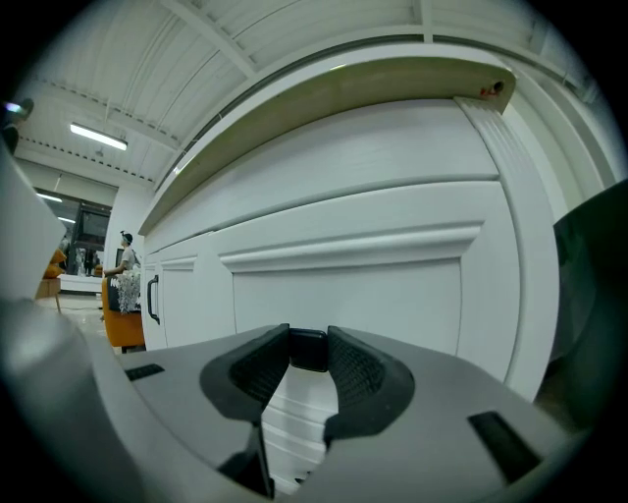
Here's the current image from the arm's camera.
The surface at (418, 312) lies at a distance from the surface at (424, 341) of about 0.04m.
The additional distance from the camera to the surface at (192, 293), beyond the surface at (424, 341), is 0.09m.
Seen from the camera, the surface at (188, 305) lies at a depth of 0.18m.
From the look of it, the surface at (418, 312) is 0.08m from the camera.
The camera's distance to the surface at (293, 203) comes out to 0.12m.
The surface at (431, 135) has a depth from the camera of 0.08m.
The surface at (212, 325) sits 0.15m from the camera.
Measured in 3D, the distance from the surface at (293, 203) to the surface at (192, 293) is 0.19m.
